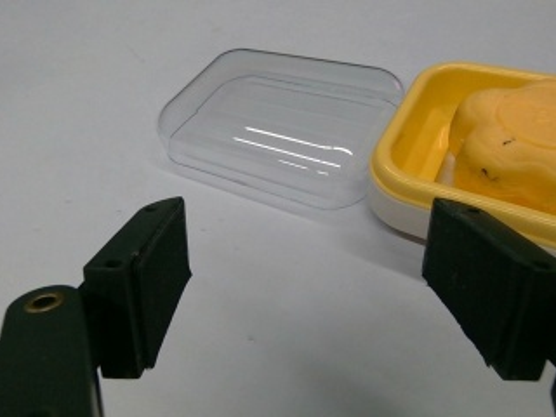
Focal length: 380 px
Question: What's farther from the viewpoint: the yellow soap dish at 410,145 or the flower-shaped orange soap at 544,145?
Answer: The yellow soap dish.

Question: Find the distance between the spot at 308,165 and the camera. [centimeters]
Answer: Depth: 20.7 centimeters.

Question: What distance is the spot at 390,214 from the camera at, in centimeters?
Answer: I'd estimate 15.8 centimeters.

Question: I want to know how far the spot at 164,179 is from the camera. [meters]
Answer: 0.216 meters.

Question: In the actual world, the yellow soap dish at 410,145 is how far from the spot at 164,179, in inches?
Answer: That's roughly 5.3 inches.

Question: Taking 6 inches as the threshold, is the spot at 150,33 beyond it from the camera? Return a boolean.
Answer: True

